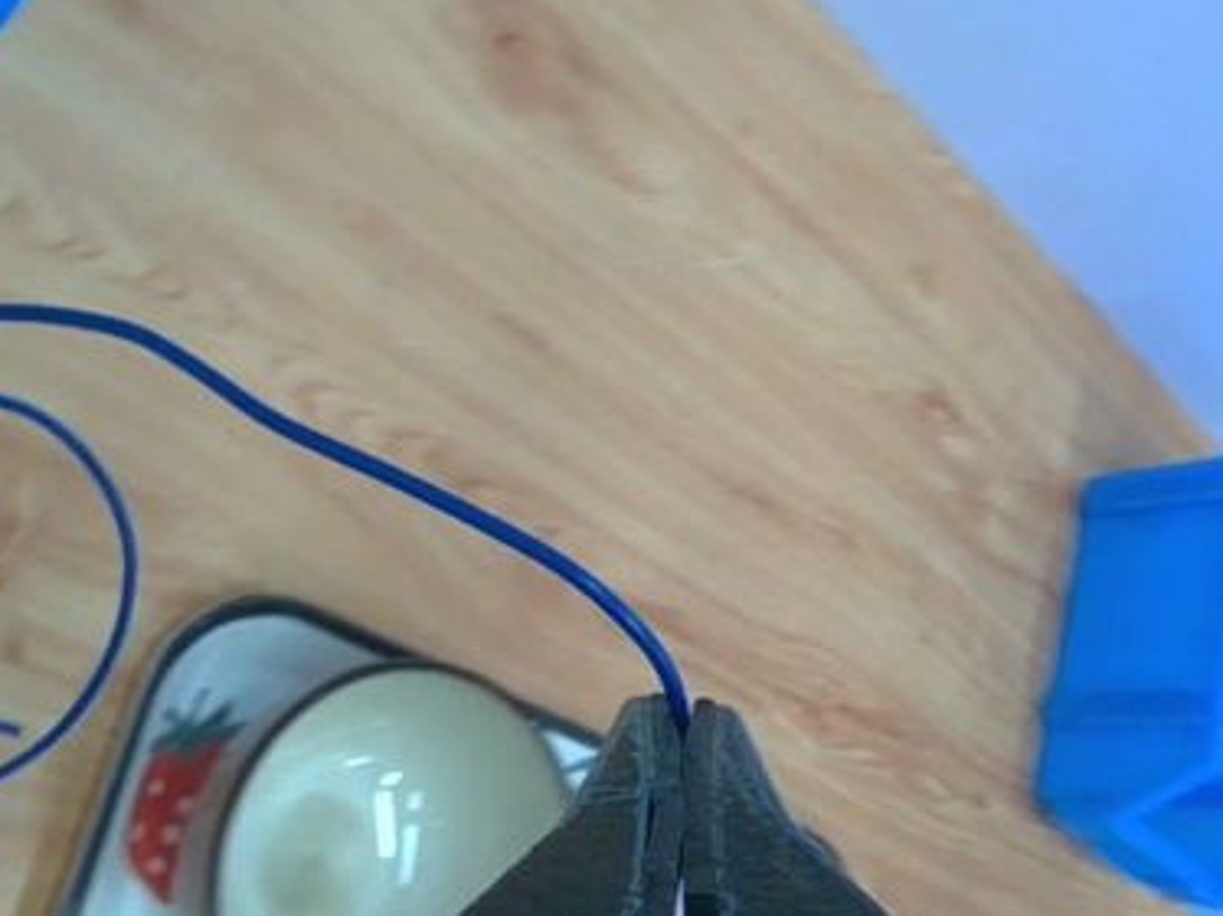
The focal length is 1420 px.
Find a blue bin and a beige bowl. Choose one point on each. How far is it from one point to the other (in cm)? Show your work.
Blue bin: at (1188, 757), depth ~ 73.5 cm
Beige bowl: at (384, 790), depth ~ 45.9 cm
Offset in the image plane ~ 36.0 cm
Depth offset = 73.5 - 45.9 = 27.6 cm
Total distance = sqrt(offset in the image plane**2 + depth offset**2) = sqrt(36.0**2 + 27.6**2) = 45.4 cm
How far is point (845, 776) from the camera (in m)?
0.68
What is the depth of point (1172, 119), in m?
0.73
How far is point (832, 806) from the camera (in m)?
0.67
